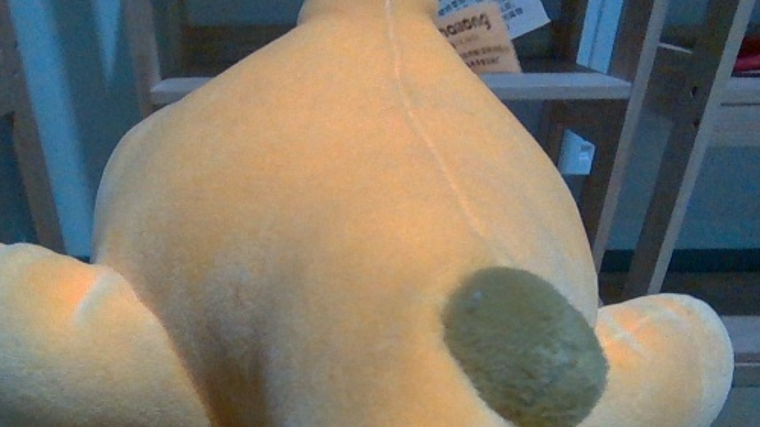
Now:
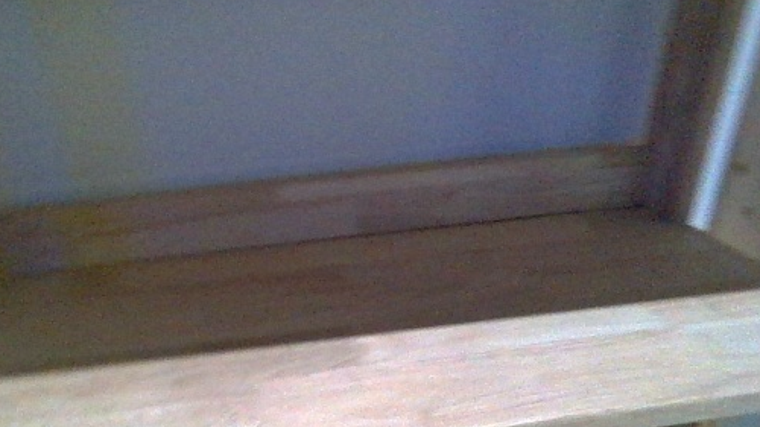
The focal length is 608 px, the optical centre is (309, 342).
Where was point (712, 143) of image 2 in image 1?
out of view
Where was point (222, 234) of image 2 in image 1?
hidden
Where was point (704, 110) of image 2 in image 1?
out of view
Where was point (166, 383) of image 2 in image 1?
hidden
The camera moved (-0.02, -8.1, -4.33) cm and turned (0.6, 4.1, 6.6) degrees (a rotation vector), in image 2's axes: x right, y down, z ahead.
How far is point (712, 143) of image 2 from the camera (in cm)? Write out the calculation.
Match in image 1: out of view, so can't triangulate
Depth: about 50.9 cm
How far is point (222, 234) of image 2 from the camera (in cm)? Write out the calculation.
Match in image 1: hidden, so can't triangulate
Depth: about 54.3 cm
